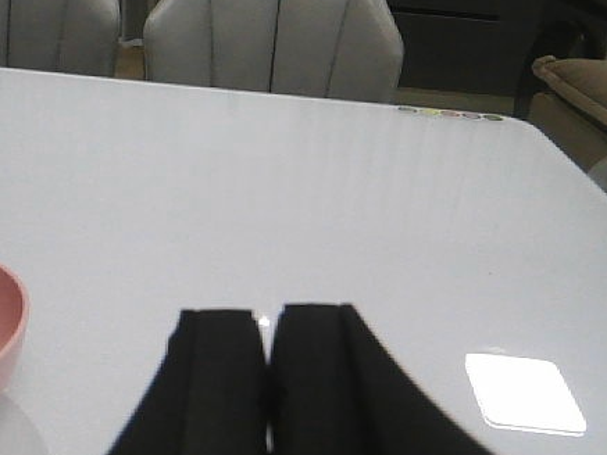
Query: Say the depth of the point at (586, 154). [cm]
Result: 142.1 cm
Query: What depth does the camera see the point at (422, 307) at? [cm]
Result: 49.4 cm
Query: What distance separates the point at (453, 133) from the camera? [cm]
Result: 83.4 cm
Query: Who's closer to the camera, the point at (32, 74) or the point at (336, 207)?
Result: the point at (336, 207)
Query: what is distance between the point at (572, 267) and the point at (32, 74)
[cm]
Result: 68.0 cm
